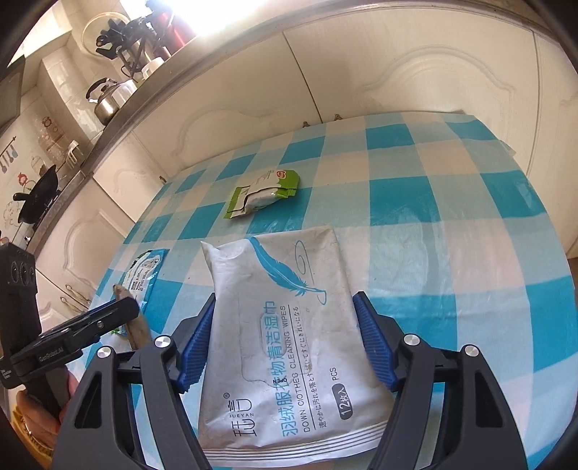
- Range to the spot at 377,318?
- Approx. 8.9 centimetres.
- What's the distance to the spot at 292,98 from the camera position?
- Approx. 28.8 centimetres.
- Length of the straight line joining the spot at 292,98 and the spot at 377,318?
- Approx. 32.0 centimetres.
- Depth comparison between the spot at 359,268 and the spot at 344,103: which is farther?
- The spot at 344,103.
